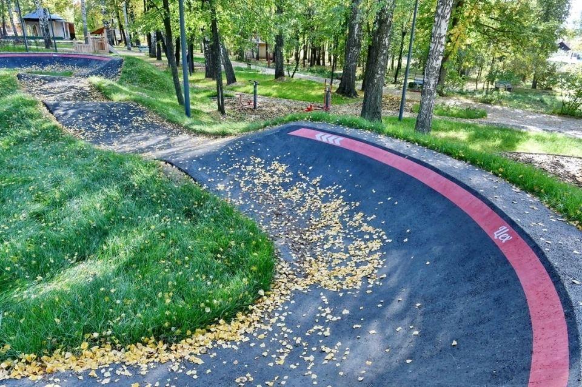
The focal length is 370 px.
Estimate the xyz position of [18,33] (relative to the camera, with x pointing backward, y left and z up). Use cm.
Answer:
(-6041, 4401, 2580)

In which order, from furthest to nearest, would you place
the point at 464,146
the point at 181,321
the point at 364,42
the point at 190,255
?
1. the point at 364,42
2. the point at 464,146
3. the point at 190,255
4. the point at 181,321

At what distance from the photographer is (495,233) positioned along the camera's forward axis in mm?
4828

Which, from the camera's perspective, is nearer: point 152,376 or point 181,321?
point 152,376

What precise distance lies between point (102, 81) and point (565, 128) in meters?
20.0

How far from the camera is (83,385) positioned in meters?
3.52

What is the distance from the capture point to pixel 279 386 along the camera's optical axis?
372cm

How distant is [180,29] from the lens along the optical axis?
1212 centimetres

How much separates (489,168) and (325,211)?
312 cm

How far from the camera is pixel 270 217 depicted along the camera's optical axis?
7.57m

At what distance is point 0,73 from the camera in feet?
52.6

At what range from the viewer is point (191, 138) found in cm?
1199

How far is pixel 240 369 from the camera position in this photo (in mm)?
3936

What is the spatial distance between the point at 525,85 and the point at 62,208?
4061cm

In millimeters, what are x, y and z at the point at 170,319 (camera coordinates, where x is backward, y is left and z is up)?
(-4363, 1411, -1467)

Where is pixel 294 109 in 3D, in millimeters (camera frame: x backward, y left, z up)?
(-17750, -187, 3985)

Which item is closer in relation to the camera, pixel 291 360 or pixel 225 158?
pixel 291 360

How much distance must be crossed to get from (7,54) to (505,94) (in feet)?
110

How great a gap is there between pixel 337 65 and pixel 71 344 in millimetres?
39175

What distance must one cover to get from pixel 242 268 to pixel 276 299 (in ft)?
2.43

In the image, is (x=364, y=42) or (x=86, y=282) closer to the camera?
(x=86, y=282)

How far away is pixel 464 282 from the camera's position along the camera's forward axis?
4426mm

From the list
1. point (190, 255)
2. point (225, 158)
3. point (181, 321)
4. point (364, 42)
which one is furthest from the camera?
point (364, 42)
